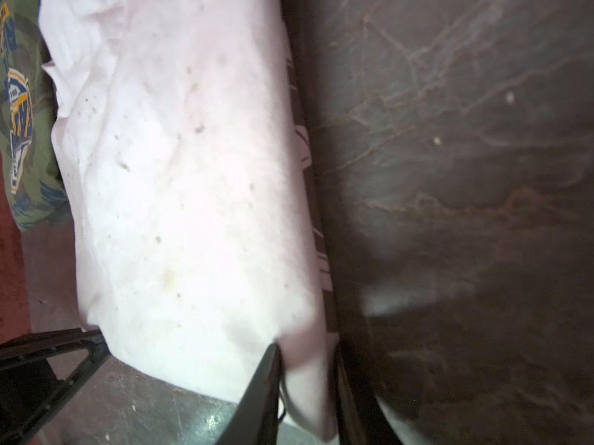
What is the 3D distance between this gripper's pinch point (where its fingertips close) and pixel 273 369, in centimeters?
1.7

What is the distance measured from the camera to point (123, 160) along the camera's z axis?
11.1 cm

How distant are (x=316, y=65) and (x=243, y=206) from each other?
0.179 ft

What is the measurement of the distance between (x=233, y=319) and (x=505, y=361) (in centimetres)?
8.7

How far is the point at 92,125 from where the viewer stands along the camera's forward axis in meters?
0.140

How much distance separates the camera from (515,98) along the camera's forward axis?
0.200 feet

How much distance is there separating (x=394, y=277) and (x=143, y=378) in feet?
0.751

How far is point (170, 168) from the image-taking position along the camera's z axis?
0.316ft

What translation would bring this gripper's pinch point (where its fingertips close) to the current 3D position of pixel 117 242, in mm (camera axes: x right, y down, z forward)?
(-93, -39, 34)

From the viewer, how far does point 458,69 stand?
0.221 feet

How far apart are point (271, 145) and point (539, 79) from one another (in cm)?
7.0

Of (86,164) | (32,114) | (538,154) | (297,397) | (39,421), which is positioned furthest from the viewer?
(32,114)

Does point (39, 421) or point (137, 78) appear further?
point (39, 421)

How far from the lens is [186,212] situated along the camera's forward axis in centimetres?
9.6

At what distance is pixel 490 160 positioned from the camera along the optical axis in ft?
0.213

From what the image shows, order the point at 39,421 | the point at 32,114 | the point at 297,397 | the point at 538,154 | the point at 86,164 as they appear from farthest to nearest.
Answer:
the point at 32,114
the point at 39,421
the point at 86,164
the point at 297,397
the point at 538,154

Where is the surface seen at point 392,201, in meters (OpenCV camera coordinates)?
(0.031, -0.006, 0.081)

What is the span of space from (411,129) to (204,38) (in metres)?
0.071

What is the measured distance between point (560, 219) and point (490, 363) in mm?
40

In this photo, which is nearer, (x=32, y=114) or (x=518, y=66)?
(x=518, y=66)

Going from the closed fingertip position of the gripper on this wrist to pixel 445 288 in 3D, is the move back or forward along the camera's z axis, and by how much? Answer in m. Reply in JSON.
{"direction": "back", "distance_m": 0.021}

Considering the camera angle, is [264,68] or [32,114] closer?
[264,68]

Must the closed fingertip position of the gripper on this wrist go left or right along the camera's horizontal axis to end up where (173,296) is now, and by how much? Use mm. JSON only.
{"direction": "left", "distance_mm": 55}

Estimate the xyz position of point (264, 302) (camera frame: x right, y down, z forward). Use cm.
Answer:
(-1.2, 2.7, 9.0)

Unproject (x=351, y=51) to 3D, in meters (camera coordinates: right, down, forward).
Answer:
(0.018, -0.054, 0.083)

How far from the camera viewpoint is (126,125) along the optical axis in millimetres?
106

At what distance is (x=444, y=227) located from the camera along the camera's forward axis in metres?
0.073
